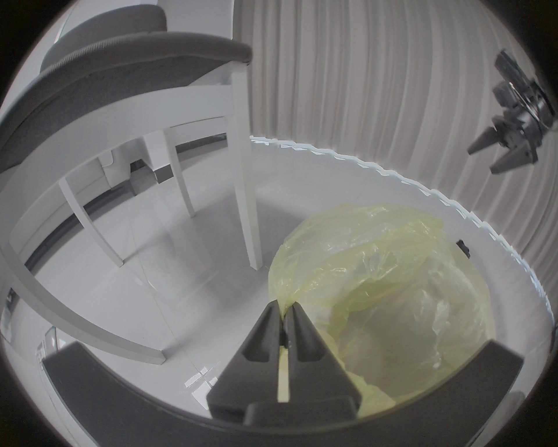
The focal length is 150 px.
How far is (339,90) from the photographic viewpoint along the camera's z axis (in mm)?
929

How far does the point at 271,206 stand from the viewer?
620mm

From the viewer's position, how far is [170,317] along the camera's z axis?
10.98 inches

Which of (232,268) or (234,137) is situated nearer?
(234,137)

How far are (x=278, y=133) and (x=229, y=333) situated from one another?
168.7 cm

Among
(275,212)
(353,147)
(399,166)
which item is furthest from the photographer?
(353,147)

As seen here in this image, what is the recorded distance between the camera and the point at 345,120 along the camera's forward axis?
101.1cm

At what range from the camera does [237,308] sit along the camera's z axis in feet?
1.039

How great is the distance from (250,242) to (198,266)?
0.202 meters

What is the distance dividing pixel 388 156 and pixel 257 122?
4.654 ft

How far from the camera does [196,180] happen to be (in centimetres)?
82.2

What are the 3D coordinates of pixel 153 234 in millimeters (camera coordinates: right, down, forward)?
(-494, 37, 481)

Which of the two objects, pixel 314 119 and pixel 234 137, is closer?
pixel 234 137

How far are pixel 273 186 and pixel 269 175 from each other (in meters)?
0.143

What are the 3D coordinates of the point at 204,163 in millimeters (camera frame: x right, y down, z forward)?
(-594, -487, 1063)

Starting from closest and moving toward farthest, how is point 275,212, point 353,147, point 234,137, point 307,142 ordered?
point 234,137, point 275,212, point 353,147, point 307,142

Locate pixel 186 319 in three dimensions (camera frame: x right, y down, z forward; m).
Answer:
(-0.220, 0.222, 0.282)

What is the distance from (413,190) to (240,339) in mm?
1292

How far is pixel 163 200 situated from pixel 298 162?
0.915 m

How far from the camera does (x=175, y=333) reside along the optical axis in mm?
253

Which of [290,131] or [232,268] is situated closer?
[232,268]

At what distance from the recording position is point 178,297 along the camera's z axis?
321 mm

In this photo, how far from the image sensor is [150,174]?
0.957m
